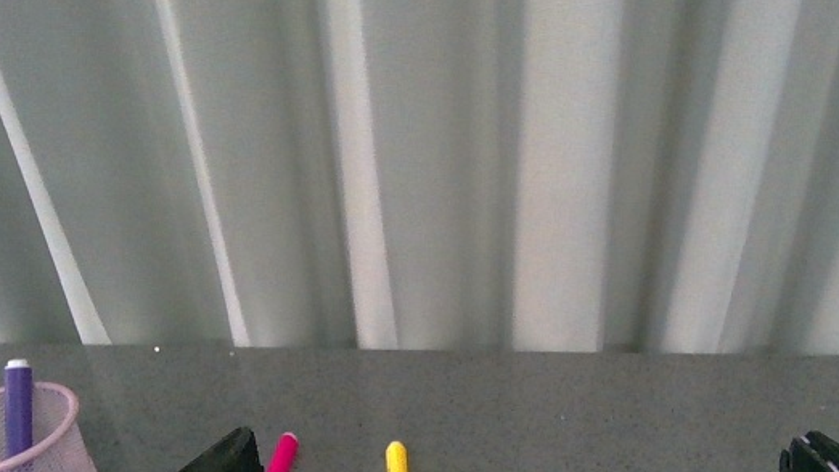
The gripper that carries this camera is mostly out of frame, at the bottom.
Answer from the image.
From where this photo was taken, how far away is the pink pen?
It's about 502 mm away.
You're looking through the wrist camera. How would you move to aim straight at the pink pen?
The offset is 148 mm to the left and 285 mm down.
